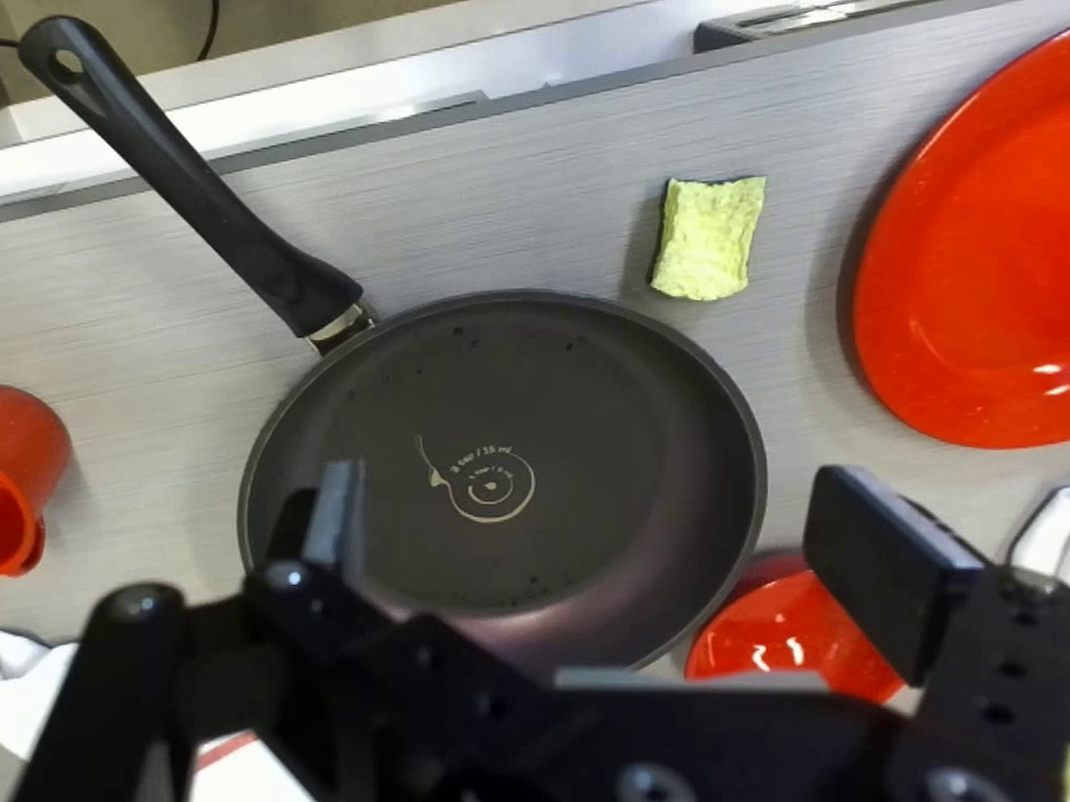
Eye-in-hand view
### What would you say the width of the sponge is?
around 5.1 cm

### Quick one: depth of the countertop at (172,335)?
around 47.9 cm

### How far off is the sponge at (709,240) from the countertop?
around 30.9 cm

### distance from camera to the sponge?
around 44.5 cm

